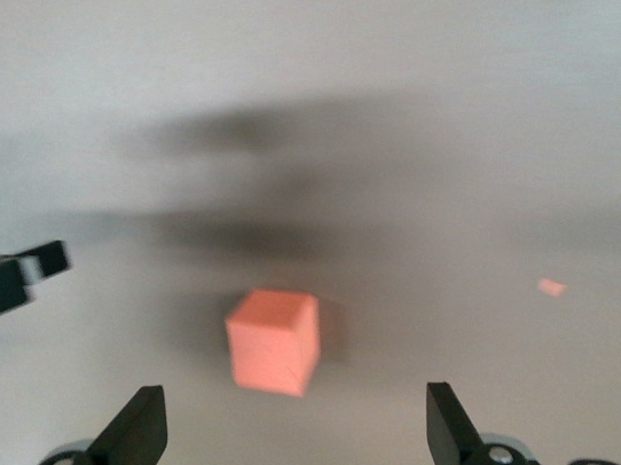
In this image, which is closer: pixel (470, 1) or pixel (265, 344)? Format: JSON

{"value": "pixel (470, 1)"}

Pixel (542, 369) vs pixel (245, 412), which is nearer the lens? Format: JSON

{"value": "pixel (542, 369)"}

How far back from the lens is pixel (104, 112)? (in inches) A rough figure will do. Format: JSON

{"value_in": 16}

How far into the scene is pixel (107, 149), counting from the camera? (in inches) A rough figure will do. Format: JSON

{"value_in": 16}

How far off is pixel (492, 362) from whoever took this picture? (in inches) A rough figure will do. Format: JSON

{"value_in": 14}

